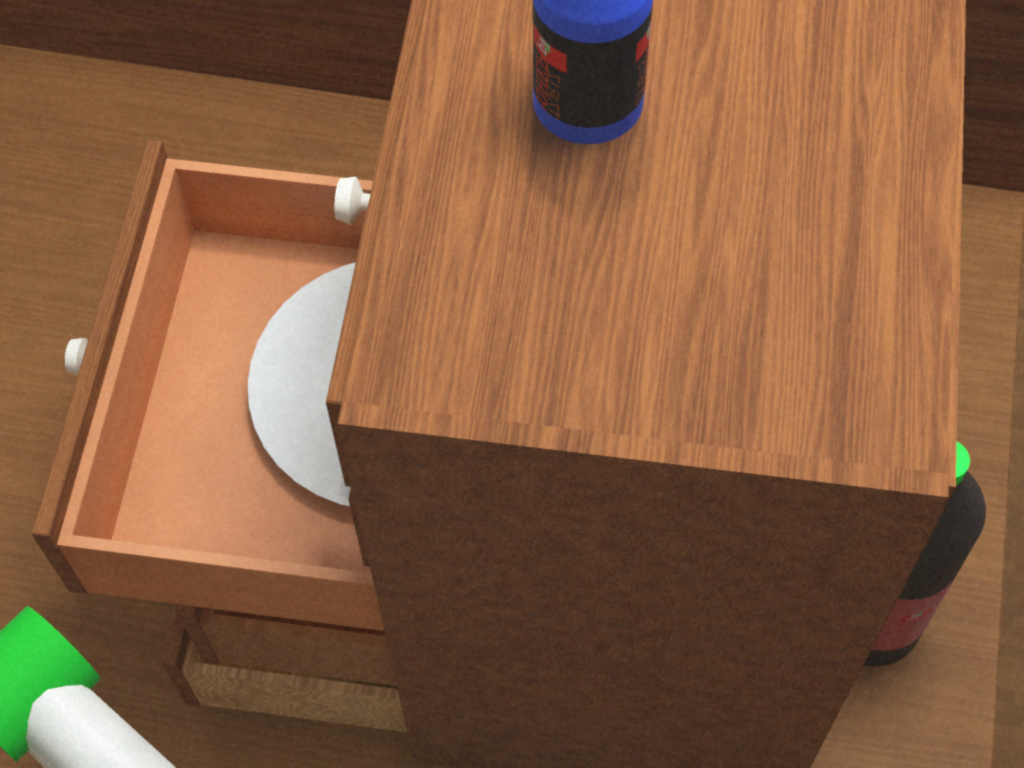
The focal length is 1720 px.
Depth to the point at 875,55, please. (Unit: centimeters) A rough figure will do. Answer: Looks like 97 centimeters.
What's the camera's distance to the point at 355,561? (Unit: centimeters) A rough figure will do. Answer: 121 centimeters, roughly.
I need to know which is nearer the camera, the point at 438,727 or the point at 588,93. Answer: Looks like the point at 588,93.
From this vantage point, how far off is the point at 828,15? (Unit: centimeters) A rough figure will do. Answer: That's 98 centimeters.
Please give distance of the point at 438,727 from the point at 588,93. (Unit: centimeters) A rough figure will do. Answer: Roughly 59 centimeters in a straight line.
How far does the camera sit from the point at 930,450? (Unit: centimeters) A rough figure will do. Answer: 85 centimeters from the camera.
